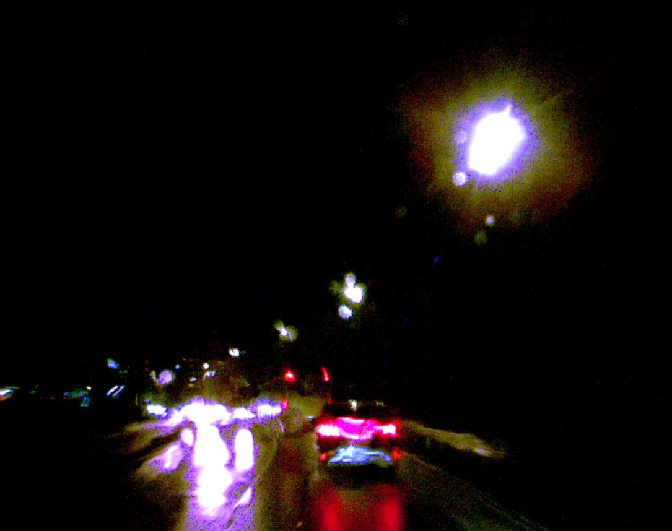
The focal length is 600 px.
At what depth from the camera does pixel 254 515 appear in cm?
794

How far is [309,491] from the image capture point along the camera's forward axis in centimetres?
962

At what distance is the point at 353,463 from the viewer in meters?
11.0

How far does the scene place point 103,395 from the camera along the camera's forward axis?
35119 mm

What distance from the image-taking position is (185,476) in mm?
12273

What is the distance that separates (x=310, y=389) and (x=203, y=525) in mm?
22994

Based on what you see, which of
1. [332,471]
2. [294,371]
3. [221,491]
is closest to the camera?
[221,491]

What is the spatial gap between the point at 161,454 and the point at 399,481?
1085cm

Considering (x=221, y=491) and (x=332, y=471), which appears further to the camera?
(x=332, y=471)

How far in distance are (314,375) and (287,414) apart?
7.87ft

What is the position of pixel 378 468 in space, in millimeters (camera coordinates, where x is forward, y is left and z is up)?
(10944, -803, -3756)

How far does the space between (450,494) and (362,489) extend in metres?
2.09

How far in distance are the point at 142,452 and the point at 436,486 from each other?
1072cm

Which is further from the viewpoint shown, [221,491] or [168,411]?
[168,411]

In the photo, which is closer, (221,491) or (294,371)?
(221,491)

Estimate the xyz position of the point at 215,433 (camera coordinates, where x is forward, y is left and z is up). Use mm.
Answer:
(33270, 6873, -9252)

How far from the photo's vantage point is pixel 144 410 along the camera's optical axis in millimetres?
52448

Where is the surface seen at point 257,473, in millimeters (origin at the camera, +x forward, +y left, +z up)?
(12652, 1748, -4438)

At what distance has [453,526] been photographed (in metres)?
6.76

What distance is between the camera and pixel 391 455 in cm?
1108

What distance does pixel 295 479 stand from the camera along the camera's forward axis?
435 inches

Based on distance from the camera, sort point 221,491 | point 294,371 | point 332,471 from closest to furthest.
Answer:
point 221,491
point 332,471
point 294,371

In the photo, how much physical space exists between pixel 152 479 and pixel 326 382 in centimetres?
1822
